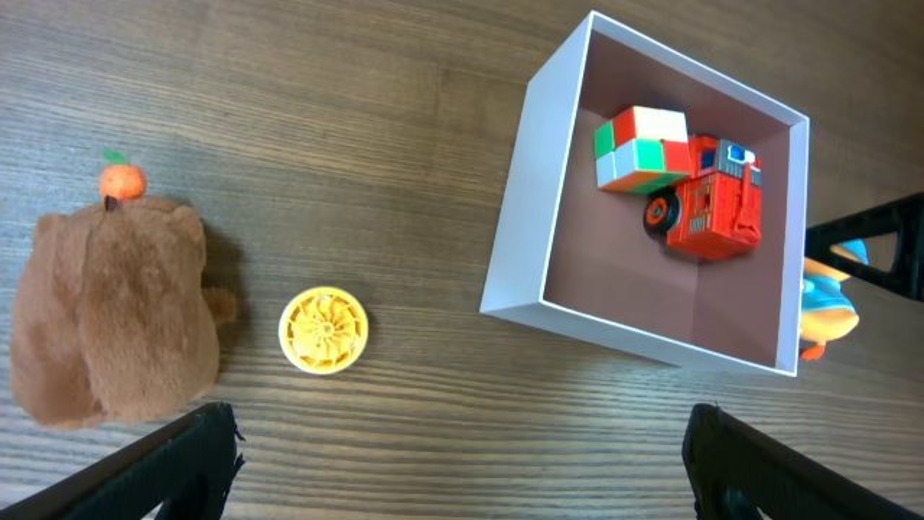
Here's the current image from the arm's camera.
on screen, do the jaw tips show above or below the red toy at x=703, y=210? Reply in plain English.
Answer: The jaw tips appear below the red toy at x=703, y=210 in the photo.
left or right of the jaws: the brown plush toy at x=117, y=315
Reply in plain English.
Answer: The brown plush toy at x=117, y=315? left.
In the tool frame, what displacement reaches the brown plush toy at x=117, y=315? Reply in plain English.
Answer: The gripper should go 145 mm left, 34 mm down and 94 mm forward.
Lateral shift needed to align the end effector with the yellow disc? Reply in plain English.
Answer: About 81 mm left.
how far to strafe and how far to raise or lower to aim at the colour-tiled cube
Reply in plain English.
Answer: I'd say 129 mm right and 0 mm up.
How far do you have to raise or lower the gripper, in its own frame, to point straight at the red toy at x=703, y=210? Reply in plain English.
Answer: The up/down move of the end effector in its own frame that lines it up with the red toy at x=703, y=210 is 44 mm down.
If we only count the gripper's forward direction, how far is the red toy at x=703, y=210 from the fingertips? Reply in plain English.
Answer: The red toy at x=703, y=210 is 252 mm ahead.
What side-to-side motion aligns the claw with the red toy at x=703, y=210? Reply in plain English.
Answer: Around 175 mm right.
